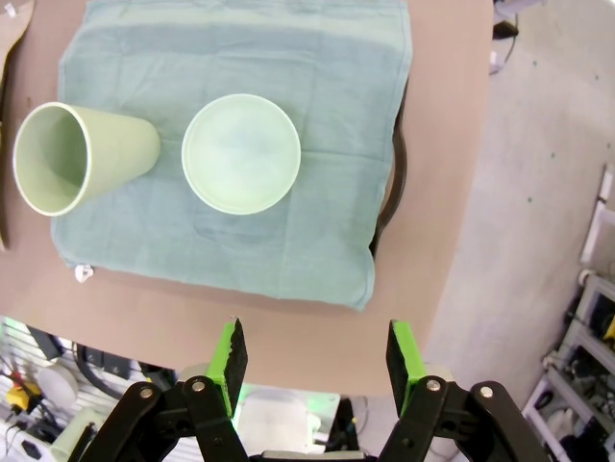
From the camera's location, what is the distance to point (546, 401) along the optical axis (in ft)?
5.305

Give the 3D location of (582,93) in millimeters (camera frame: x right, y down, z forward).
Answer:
(1258, -659, 1149)

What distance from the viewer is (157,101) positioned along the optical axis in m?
0.346

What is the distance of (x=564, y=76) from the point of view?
3.707ft

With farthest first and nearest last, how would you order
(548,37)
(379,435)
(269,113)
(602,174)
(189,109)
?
1. (379,435)
2. (602,174)
3. (548,37)
4. (189,109)
5. (269,113)

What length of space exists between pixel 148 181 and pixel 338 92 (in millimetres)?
236

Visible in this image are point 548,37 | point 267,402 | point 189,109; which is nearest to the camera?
point 189,109

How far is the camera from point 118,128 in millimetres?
255

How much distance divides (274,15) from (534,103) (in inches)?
52.56

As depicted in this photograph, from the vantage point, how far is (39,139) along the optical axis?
0.717ft

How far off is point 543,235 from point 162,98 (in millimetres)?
1583

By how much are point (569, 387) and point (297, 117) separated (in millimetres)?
1799

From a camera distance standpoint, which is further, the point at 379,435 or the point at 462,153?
the point at 379,435

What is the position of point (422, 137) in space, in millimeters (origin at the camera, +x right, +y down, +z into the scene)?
(128, -113, 369)

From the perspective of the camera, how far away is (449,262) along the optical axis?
0.411 metres

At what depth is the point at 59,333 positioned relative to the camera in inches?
17.33

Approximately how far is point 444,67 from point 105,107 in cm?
39.7

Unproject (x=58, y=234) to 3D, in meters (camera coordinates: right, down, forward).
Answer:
(-0.321, -0.004, 0.369)

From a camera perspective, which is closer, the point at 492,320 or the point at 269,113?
the point at 269,113

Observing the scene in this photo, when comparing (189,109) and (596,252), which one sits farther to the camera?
(596,252)

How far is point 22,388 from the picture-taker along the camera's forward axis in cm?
60.4

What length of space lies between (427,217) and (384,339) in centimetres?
16.8

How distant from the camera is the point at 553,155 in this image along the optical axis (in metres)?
1.233
